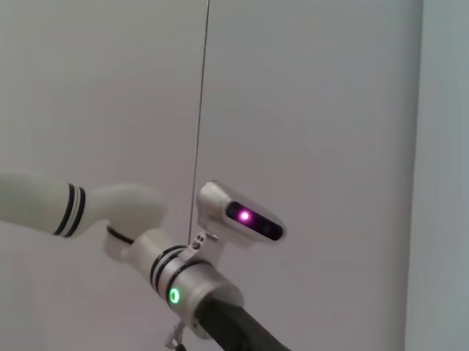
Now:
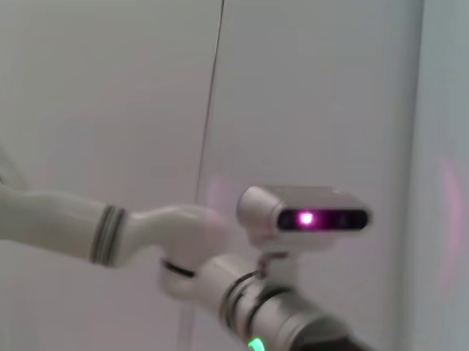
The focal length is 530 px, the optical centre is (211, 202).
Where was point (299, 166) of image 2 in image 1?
[288, 120]
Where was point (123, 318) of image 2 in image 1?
[118, 285]
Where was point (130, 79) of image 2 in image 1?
[107, 40]
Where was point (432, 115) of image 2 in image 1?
[422, 58]
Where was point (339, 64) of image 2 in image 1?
[323, 11]
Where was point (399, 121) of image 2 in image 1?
[388, 67]
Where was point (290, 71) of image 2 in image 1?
[273, 21]
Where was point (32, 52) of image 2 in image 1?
[4, 18]
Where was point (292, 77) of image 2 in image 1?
[275, 28]
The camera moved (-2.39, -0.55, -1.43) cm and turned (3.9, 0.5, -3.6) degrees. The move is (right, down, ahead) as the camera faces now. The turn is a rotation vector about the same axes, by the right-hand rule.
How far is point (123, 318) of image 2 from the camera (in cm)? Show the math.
Match in image 1: (118, 285)
Lens distortion: small
Corrected for the turn = (118, 285) rotated by (-3.9, -0.5, 3.6) degrees = (106, 316)
Parallax in x = 106 − 123 = -17 px
Pixels from centre = 106 − 211 = -105 px
Depth = (focal length × move right − pixels from centre × move ahead) ÷ parallax = (530 × (-2.39) − (-105) × (-1.43)) ÷ (-17) = (-1266.7 − 150.15) ÷ (-17) = -1416.85 ÷ (-17) = 83.3 cm
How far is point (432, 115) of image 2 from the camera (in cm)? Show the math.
Match in image 1: (422, 58)
Lens distortion: small
Corrected for the turn = (422, 58) rotated by (-3.9, -0.5, 3.6) degrees = (421, 110)
Parallax in x = 421 − 432 = -11 px
Pixels from centre = 421 − 211 = 210 px
Depth = (focal length × move right − pixels from centre × move ahead) ÷ parallax = (530 × (-2.39) − 210 × (-1.43)) ÷ (-11) = (-1266.7 − (-300.3)) ÷ (-11) = -966.4 ÷ (-11) = 87.9 cm
